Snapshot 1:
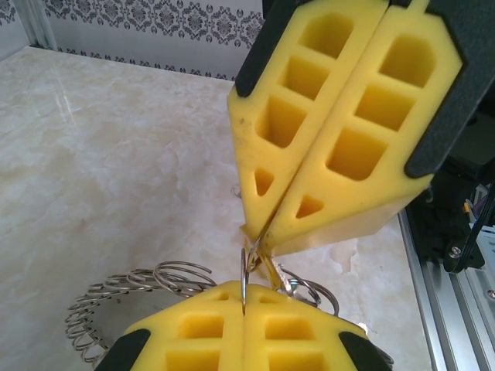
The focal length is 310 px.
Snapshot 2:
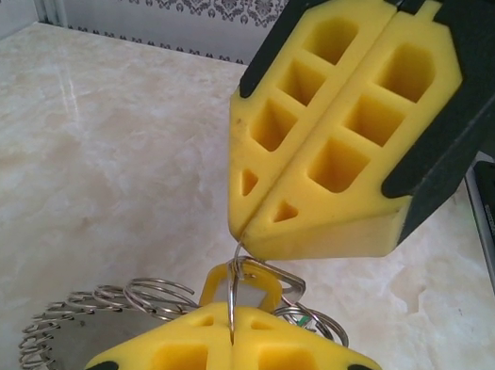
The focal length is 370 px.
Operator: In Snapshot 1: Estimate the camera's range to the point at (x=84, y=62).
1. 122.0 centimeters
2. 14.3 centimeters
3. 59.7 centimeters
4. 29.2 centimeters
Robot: 3.
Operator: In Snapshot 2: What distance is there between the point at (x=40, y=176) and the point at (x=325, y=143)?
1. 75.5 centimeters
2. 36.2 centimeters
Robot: 2.
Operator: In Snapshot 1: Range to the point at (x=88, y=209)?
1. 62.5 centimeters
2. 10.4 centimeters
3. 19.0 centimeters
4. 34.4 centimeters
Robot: 4.
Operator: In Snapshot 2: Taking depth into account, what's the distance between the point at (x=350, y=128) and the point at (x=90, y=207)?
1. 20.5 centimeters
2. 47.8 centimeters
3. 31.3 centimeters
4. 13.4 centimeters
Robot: 3.
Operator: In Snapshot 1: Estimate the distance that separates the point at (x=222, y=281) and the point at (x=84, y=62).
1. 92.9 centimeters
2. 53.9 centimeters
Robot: 2.
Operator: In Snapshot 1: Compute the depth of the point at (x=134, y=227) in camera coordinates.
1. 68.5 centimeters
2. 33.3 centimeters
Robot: 2.
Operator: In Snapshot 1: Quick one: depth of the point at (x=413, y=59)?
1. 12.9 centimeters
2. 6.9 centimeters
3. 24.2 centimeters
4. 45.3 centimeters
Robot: 2.
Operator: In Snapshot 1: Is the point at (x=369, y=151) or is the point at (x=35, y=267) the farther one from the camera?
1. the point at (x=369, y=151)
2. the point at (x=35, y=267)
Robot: 2.
